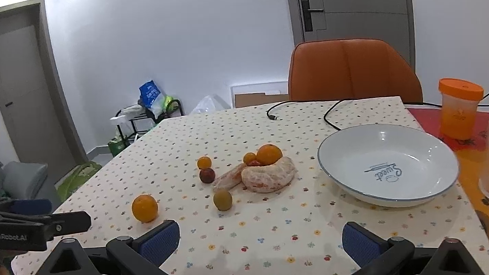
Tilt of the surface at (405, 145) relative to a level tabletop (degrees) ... 40
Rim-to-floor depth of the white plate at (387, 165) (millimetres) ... 33
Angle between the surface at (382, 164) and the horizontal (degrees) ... 2
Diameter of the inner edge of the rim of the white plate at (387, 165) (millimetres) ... 194
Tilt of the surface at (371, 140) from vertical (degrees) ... 50
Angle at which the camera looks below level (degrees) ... 23
